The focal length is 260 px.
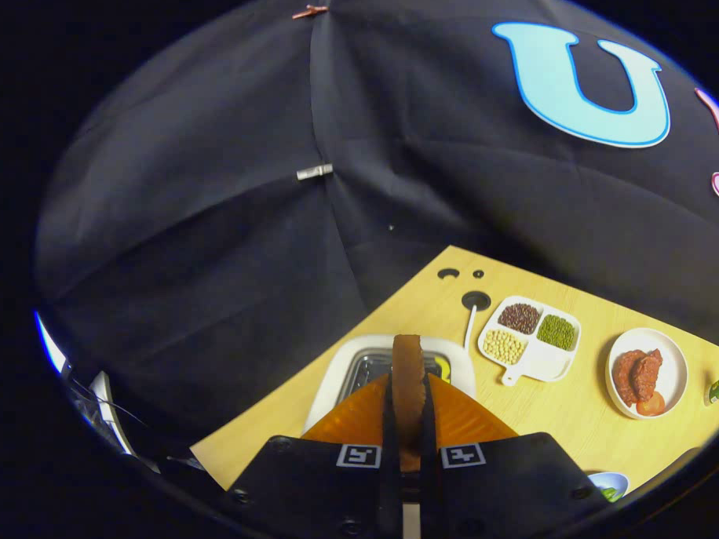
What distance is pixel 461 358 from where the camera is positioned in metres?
0.182

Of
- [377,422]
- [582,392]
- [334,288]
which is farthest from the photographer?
[334,288]

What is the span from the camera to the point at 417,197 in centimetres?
64.3

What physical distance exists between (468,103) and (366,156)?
0.334m

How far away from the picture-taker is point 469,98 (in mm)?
378

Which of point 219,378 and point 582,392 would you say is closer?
point 582,392

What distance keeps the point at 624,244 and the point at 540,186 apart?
0.223 m

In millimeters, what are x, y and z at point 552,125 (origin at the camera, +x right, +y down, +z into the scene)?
(321, -308, 291)

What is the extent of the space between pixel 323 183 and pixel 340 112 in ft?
0.841

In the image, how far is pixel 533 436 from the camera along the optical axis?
0.177 ft

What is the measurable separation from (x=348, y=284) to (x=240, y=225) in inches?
17.62

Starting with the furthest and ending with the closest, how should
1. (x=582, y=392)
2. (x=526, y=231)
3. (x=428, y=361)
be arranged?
1. (x=526, y=231)
2. (x=582, y=392)
3. (x=428, y=361)

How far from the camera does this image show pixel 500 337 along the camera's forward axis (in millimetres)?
337

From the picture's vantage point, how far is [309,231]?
780mm

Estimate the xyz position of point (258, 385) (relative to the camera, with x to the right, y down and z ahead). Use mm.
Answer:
(-354, 425, 727)

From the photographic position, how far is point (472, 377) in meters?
0.164

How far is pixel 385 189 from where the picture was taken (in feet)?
2.266

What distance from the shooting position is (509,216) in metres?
0.483

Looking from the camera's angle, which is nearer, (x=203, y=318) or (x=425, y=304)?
(x=425, y=304)

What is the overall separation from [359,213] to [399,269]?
24.3 cm

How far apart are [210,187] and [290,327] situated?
1.847 ft

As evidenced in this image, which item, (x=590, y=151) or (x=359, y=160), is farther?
(x=359, y=160)

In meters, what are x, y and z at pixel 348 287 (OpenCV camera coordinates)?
(-0.039, 0.074, 0.923)
